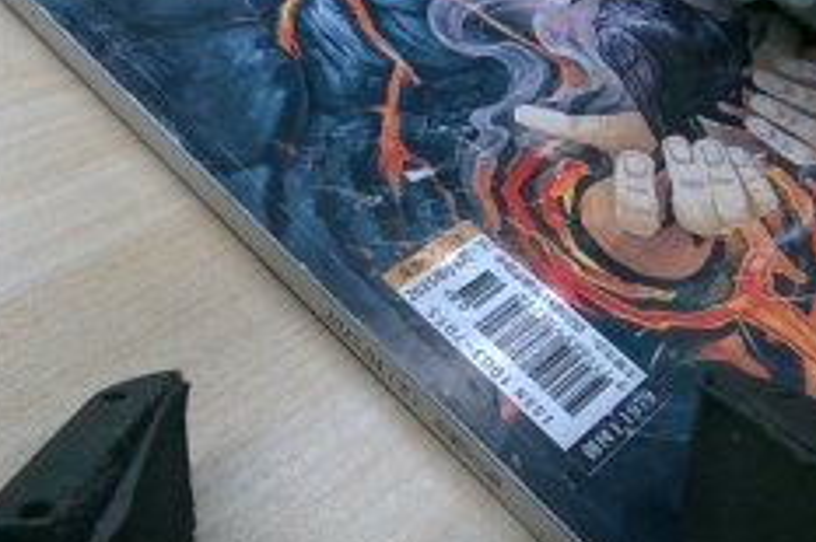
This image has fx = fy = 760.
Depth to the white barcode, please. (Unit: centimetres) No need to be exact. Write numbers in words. twelve centimetres
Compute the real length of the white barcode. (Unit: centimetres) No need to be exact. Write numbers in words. four centimetres
